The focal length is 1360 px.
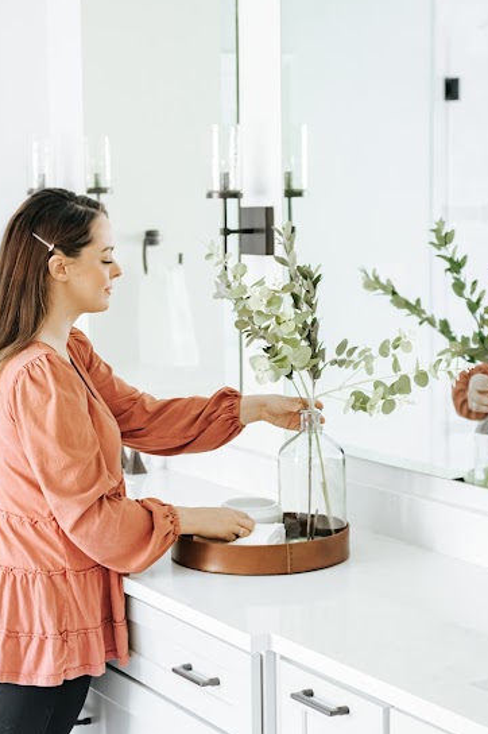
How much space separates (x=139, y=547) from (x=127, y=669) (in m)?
0.26

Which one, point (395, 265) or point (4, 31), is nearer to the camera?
point (395, 265)

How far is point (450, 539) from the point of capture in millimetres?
2491

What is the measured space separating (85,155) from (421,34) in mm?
1321

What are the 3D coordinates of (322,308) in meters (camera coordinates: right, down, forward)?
(0.16, -0.12, 2.76)

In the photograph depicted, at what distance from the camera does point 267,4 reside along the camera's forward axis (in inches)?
112

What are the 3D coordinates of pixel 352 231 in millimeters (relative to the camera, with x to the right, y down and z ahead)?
(213, -265, 2676)

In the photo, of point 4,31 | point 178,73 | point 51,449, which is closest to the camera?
point 51,449

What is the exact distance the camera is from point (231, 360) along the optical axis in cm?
308

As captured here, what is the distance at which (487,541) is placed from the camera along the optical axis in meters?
2.40

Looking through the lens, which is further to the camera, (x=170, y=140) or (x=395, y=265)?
(x=170, y=140)

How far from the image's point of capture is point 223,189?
9.57ft

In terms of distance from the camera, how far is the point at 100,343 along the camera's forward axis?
3609 millimetres

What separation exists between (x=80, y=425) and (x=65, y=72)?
1.74 meters

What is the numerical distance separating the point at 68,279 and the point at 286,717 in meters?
0.85

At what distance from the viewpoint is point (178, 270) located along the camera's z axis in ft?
10.7

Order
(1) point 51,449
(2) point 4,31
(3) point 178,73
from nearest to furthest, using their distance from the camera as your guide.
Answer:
(1) point 51,449
(3) point 178,73
(2) point 4,31

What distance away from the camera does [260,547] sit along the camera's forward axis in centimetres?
236

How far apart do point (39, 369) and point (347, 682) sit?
0.75 metres

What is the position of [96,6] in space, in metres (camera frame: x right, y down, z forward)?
(-0.38, -0.93, 3.50)

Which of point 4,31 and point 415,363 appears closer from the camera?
point 415,363

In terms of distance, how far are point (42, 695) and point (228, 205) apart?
1.20 metres

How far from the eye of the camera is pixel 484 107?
2319 millimetres
